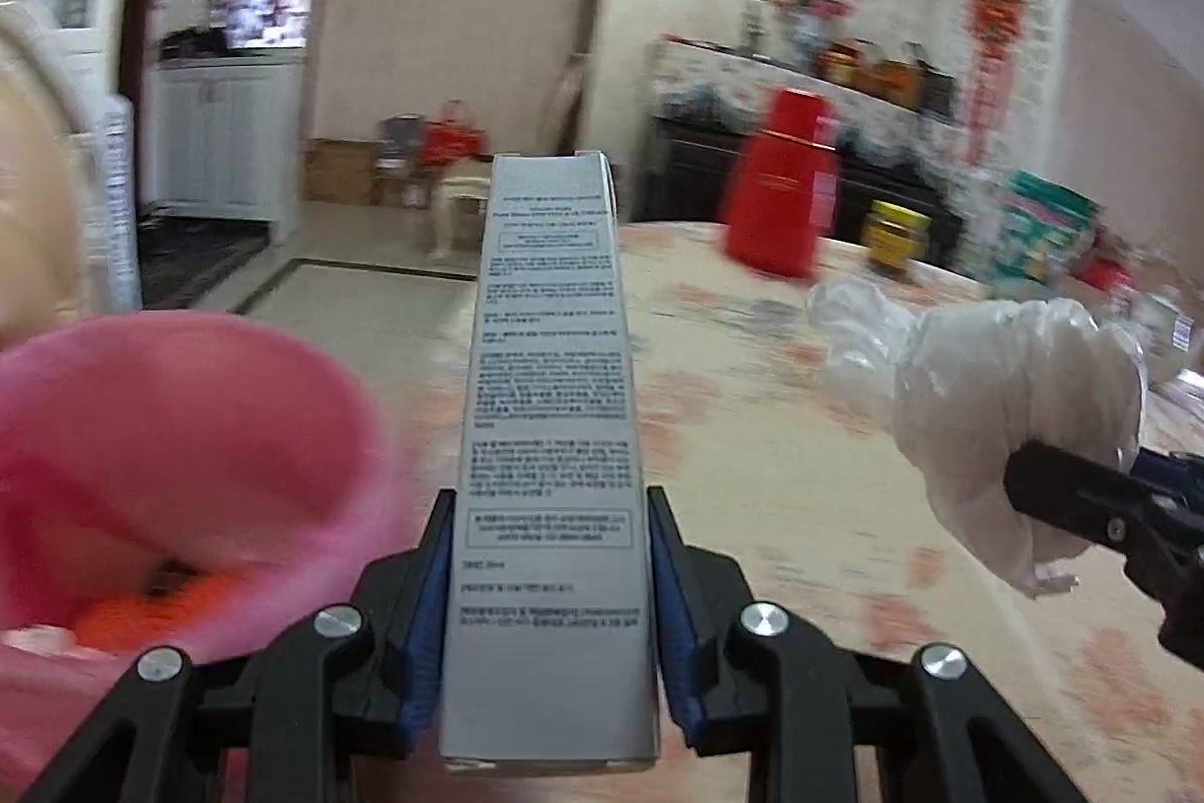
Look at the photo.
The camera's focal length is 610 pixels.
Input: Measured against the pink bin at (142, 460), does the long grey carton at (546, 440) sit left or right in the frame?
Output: Right
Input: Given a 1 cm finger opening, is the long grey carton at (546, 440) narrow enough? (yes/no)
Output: No
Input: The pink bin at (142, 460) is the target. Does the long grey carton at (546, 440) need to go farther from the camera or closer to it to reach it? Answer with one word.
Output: Farther
